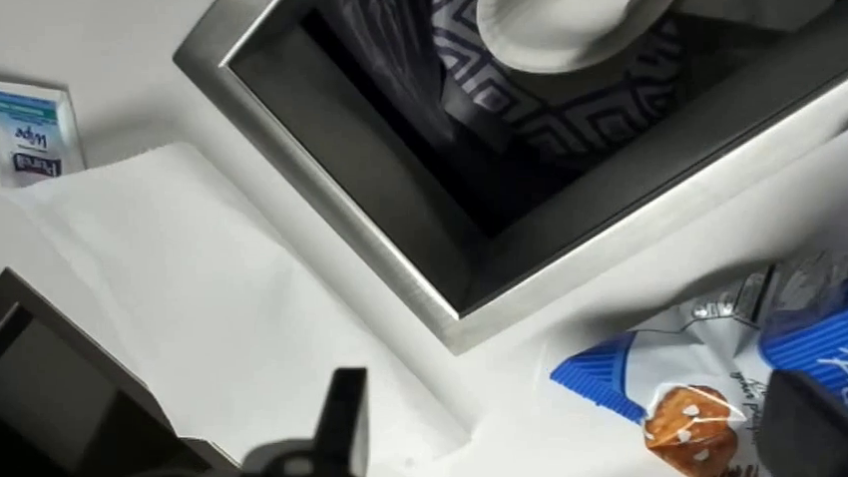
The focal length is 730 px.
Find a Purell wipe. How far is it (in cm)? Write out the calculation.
Location: (27, 112)
Endpoints: (18, 83), (45, 178)
Size in pixels = sqrt((45 - 18)^2 + (178 - 83)^2) = 99 px
True size ≈ 4.6 cm
Distance from the camera = focal length * true size / size in pixels = 730 * 4.6 / 99 = 33.9 cm
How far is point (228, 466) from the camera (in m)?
0.472
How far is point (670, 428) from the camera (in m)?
0.298
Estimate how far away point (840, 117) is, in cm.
26.1
